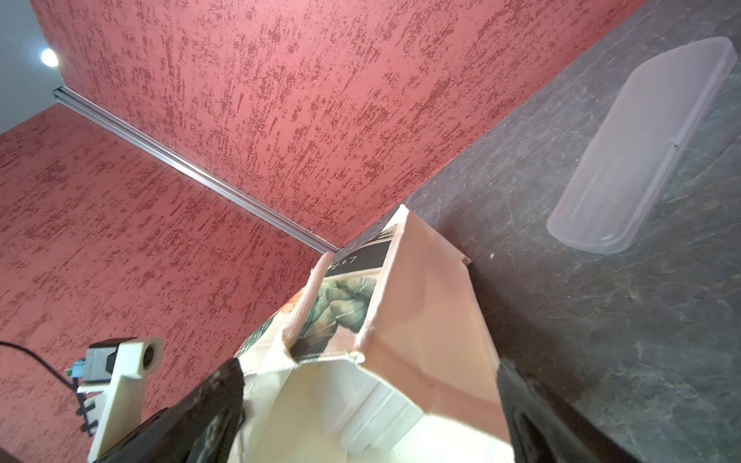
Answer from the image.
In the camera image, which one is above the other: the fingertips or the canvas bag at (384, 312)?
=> In the camera image, the canvas bag at (384, 312) is above the fingertips.
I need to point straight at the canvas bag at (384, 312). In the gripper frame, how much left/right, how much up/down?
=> It's 1.1 cm right and 4.1 cm down.
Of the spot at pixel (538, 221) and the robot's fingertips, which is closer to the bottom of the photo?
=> The robot's fingertips are nearer the bottom of the photo than the spot at pixel (538, 221).
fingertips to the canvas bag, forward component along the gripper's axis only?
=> 7.3 cm ahead.
